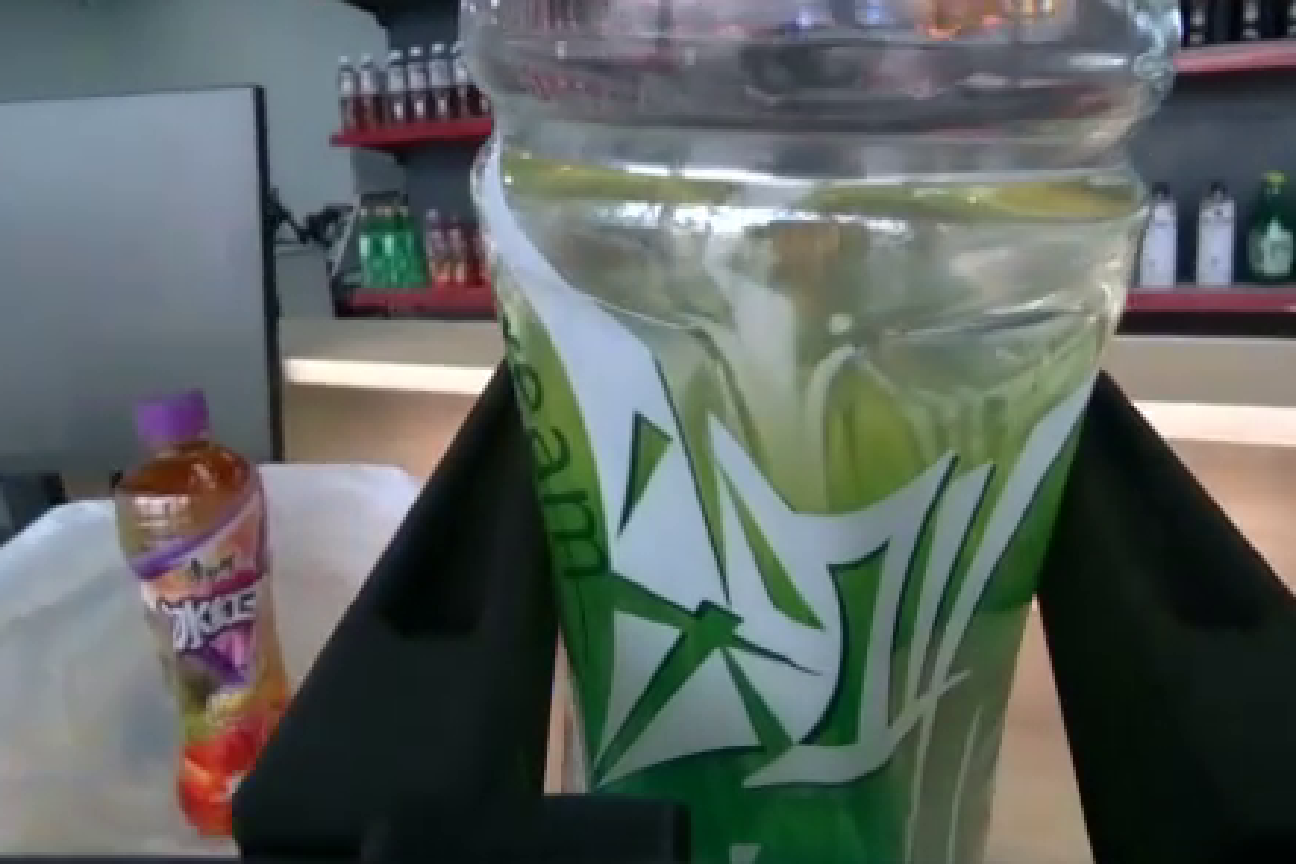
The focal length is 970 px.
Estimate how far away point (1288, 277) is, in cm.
164.9
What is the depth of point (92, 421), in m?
0.77
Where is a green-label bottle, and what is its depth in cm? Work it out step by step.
Location: (1271, 236)
Edge pixels: (1271, 174), (1271, 280)
Size in the image = 280 - 174 = 106 px
True size: about 18.3 cm
Distance from the camera = focal length * true size / size in the image = 970 * 18.3 / 106 = 167.5 cm
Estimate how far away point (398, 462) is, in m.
0.84
